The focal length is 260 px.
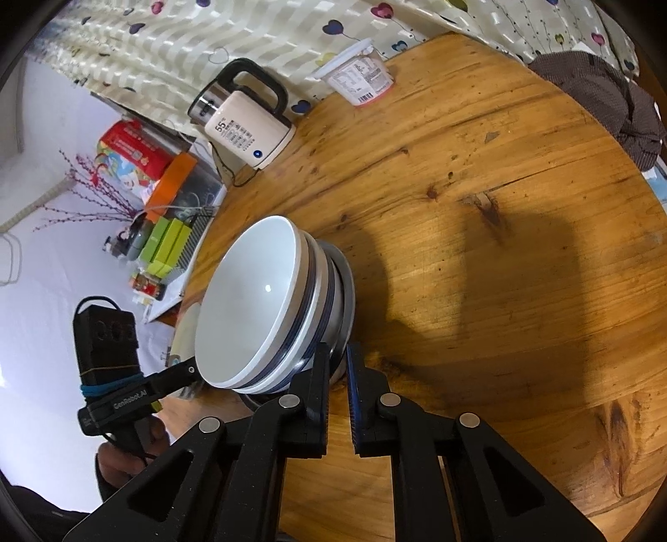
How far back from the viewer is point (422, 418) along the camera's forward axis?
2.54 inches

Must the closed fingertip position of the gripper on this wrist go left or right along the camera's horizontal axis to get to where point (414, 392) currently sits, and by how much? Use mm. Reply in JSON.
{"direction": "right", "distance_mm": 44}

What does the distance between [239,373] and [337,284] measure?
0.230ft

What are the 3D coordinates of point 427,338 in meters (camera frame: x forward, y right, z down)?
(0.138, 0.054, 0.032)

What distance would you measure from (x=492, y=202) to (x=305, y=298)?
0.437ft

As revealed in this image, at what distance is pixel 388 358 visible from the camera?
0.489ft

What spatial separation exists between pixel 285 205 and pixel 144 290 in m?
0.78

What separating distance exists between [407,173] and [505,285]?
135 mm

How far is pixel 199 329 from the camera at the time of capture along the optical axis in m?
0.17

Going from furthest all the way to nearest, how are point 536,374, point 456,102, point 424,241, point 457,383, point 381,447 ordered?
point 456,102
point 424,241
point 457,383
point 536,374
point 381,447

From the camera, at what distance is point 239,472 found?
4.5 centimetres

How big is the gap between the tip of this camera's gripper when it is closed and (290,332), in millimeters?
27

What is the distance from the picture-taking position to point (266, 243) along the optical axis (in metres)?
0.17

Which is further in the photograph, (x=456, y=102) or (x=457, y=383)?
(x=456, y=102)

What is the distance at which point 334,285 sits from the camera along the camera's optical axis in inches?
5.41

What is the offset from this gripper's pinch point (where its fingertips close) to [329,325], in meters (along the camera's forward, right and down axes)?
(0.001, -0.003, -0.015)

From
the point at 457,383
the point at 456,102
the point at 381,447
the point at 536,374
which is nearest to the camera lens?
the point at 381,447

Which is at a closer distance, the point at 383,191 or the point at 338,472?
the point at 338,472

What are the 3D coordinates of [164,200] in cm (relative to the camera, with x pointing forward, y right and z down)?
(68.3, -55.7, -27.2)

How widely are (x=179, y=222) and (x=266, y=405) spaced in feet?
2.62

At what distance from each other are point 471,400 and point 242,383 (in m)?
0.12

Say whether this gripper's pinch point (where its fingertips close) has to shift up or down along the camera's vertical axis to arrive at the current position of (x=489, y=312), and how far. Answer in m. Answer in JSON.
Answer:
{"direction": "up", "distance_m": 0.021}

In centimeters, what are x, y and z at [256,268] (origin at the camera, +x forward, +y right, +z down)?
(18.2, -5.6, -1.1)

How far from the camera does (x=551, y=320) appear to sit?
3.61 inches

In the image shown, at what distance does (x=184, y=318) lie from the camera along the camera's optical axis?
14.57 inches

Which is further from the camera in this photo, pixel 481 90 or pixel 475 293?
pixel 481 90

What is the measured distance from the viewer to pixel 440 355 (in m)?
0.13
